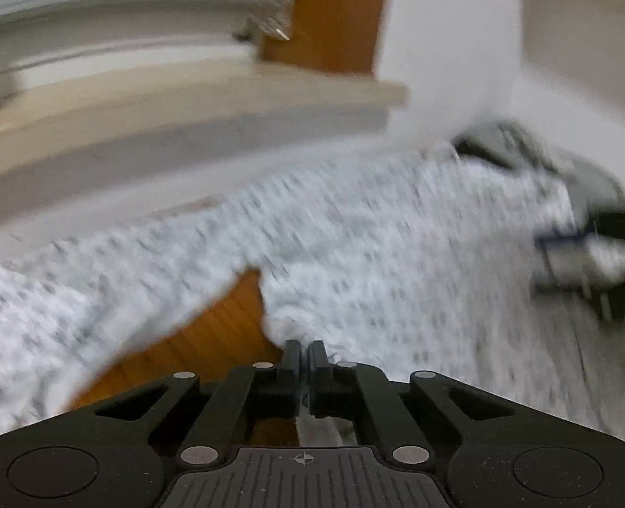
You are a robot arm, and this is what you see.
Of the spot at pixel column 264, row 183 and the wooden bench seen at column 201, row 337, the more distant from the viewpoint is the spot at pixel column 264, row 183.
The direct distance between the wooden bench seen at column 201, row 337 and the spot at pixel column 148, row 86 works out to 167 millimetres.
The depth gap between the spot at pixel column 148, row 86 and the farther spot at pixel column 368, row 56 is 127 millimetres.
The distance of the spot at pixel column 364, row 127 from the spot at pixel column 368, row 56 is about 94 millimetres.
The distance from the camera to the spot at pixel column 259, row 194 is 288 millimetres.
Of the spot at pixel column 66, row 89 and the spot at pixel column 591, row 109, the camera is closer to the spot at pixel column 66, row 89.
